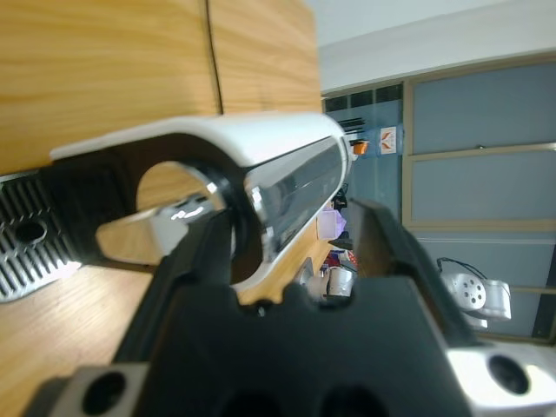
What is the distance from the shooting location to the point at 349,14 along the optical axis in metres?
1.832

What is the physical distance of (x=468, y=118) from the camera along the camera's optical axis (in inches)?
81.56

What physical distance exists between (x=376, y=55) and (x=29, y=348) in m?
2.509

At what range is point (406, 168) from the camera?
237.2cm

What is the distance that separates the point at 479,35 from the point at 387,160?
106.0 cm

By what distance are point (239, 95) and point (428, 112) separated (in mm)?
2261

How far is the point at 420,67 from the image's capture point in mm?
1945

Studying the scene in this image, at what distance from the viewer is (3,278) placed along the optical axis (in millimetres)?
171

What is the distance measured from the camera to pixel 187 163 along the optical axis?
13.9cm

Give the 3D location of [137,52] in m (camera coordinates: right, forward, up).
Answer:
(-0.161, 0.282, 0.190)

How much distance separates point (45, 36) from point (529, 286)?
3.343 meters

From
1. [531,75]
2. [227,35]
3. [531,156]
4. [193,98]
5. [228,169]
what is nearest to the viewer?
[228,169]

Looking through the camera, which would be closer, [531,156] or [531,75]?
[531,75]

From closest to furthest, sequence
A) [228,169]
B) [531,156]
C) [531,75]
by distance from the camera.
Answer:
[228,169] < [531,75] < [531,156]

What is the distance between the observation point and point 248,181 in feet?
0.422

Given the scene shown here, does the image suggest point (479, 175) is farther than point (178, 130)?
Yes

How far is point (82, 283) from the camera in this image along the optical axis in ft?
0.786

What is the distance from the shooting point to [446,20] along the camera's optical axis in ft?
5.873

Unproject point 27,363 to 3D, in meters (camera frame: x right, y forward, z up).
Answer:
(-0.208, 0.201, -0.112)

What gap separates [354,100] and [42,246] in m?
2.586

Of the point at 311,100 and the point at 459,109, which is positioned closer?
the point at 311,100

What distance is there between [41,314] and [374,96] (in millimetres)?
2601

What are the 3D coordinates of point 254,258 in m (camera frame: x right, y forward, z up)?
(-0.016, 0.147, -0.019)
